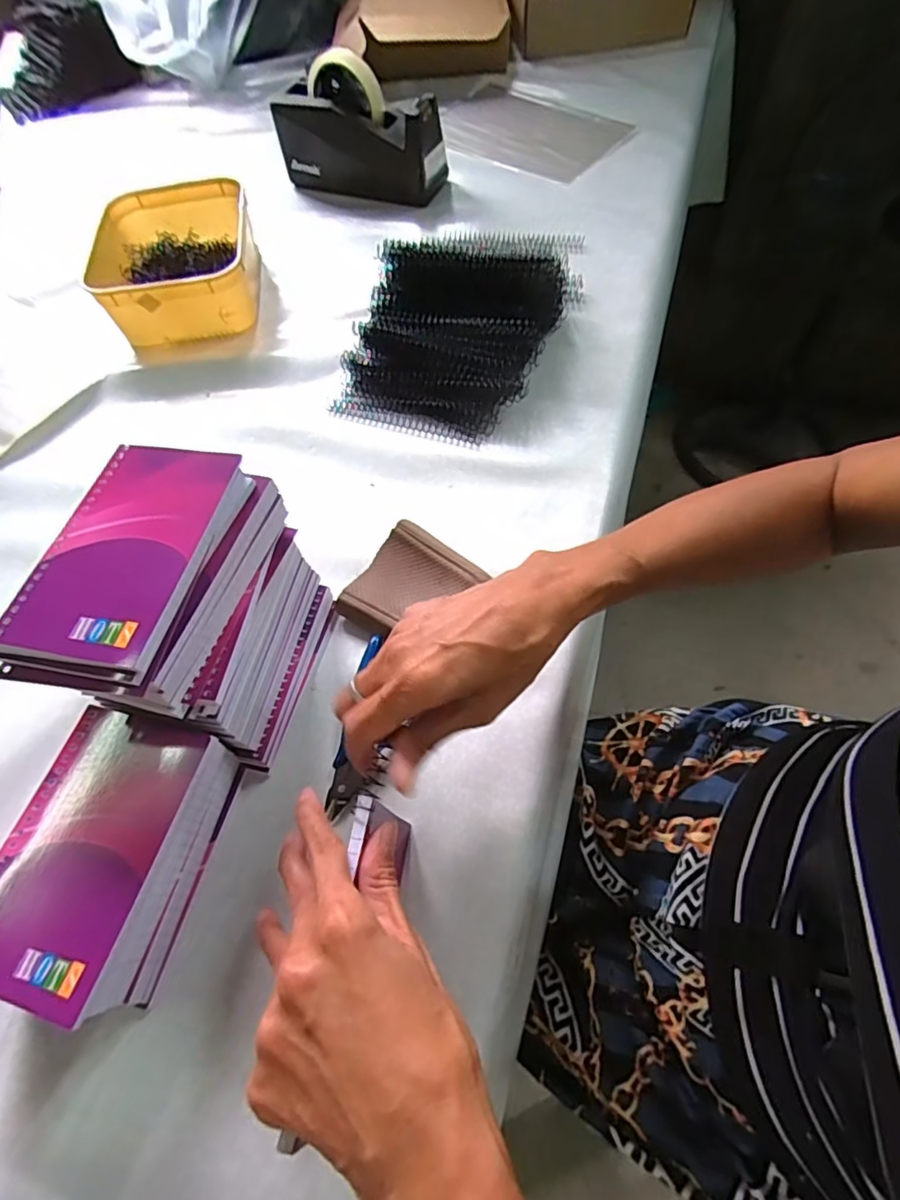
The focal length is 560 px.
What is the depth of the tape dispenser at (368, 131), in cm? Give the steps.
Edge pixels: (274, 127), (441, 127)
Physical size ~ 20.7 cm
Size in the image = 441 - 274 = 167 px
Distance from the camera = focal length * physical size / size in the image = 560 * 20.7 / 167 = 69.4 cm
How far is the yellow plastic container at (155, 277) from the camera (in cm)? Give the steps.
Edge pixels: (85, 267), (260, 266)
Physical size ~ 19.2 cm
Size in the image = sqrt((260 - 85)**2 + (267 - 266)**2) = 175 px
Distance from the camera = focal length * physical size / size in the image = 560 * 19.2 / 175 = 61.4 cm
